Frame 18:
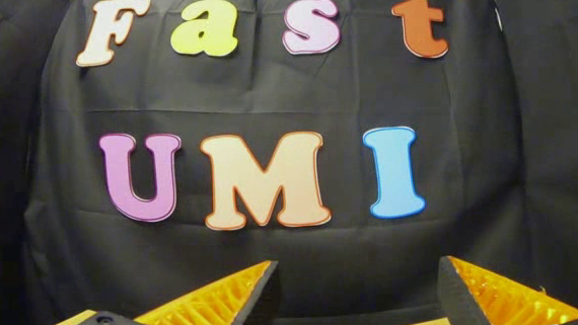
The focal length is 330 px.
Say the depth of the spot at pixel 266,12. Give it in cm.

103.8 cm.

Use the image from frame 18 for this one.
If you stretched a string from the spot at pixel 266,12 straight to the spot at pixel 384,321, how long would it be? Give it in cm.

119.3 cm.

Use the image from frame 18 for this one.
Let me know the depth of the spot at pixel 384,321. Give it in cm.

87.2 cm.

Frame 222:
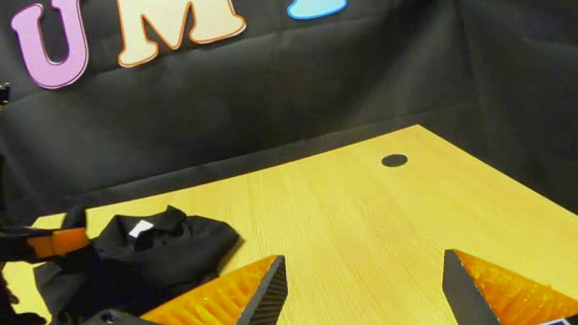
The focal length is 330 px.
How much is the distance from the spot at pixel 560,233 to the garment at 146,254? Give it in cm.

59.4 cm.

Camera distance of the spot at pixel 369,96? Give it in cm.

91.8 cm.

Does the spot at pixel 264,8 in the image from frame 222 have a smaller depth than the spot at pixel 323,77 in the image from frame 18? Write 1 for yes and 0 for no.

1

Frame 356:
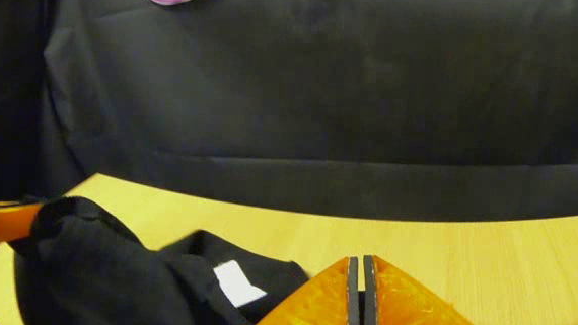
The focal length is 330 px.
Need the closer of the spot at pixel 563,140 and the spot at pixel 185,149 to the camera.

The spot at pixel 563,140.

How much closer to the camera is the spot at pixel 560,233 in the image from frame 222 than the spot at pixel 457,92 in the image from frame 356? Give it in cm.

13.0 cm.

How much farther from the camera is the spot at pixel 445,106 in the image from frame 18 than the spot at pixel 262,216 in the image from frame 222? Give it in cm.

37.7 cm.

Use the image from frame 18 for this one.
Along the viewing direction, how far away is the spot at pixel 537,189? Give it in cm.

82.0 cm.

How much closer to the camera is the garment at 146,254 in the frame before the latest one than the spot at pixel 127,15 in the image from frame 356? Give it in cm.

10.5 cm.

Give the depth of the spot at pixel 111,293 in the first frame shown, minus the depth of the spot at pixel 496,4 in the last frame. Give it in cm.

51.7 cm.

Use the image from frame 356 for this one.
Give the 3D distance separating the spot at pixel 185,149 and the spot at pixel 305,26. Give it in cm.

39.2 cm.

